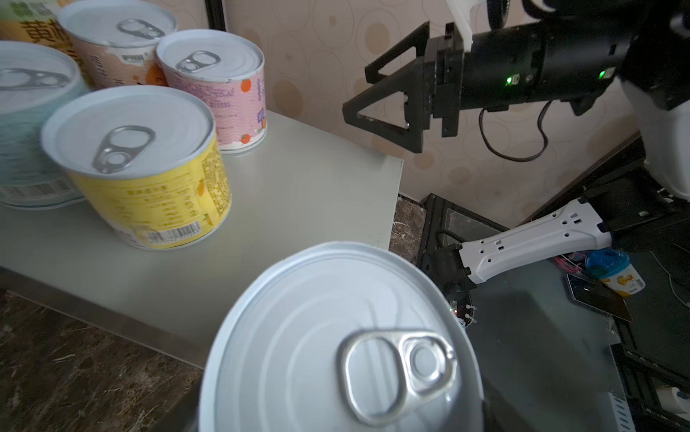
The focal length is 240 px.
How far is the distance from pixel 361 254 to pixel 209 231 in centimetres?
12.4

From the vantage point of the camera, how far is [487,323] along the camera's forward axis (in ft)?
1.823

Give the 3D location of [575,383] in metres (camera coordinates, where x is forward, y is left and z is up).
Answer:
(0.519, -0.504, -0.337)

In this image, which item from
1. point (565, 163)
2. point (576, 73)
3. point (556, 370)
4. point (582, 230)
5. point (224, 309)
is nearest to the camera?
point (224, 309)

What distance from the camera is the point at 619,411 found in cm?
50.4

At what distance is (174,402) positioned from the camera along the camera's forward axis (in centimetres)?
6.7

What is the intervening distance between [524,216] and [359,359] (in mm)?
820

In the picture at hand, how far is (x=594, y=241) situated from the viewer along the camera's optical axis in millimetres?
336

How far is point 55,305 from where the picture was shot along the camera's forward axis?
0.146 metres

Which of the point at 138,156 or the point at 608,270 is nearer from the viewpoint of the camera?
the point at 138,156

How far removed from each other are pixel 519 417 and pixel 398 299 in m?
0.041

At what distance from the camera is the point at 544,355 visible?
539 mm

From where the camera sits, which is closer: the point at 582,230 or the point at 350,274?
the point at 350,274

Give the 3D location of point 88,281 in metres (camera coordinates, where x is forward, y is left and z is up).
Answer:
(0.138, 0.145, -0.035)

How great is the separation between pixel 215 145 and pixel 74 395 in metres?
0.485

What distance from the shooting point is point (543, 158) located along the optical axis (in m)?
0.582

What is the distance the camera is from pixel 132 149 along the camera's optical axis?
0.121 m

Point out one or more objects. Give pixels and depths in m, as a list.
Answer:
- blue-lidded tub [612,271]: 0.651 m
- green-labelled can [336,344]: 0.074 m
